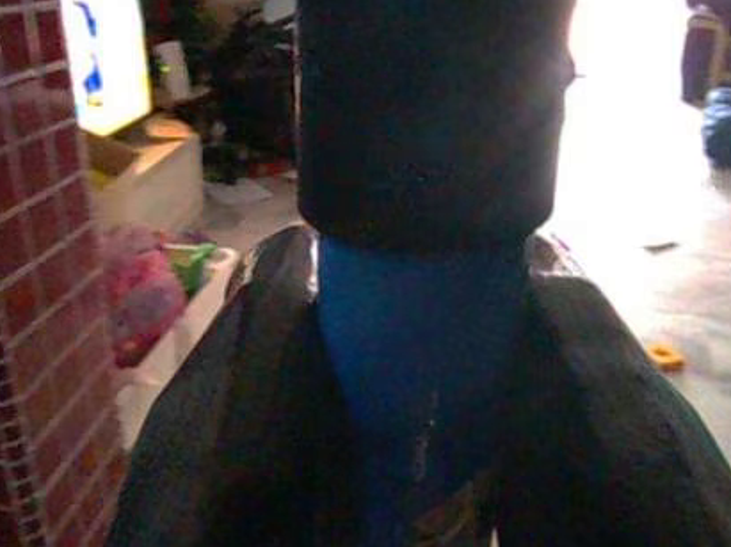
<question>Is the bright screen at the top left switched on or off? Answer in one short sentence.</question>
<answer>The screen is switched on.</answer>
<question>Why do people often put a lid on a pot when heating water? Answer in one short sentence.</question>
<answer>A lid keeps the heat in, so the water boils faster.</answer>
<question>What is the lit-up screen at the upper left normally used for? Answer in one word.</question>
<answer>Viewing</answer>
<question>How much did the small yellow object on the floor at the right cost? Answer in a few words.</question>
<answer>Can't tell from the photo.</answer>
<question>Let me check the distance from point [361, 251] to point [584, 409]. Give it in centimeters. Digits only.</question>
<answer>2.3</answer>
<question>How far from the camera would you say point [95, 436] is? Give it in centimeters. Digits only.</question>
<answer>67.6</answer>
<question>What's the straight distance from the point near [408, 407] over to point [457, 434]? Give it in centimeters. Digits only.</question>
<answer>0.7</answer>
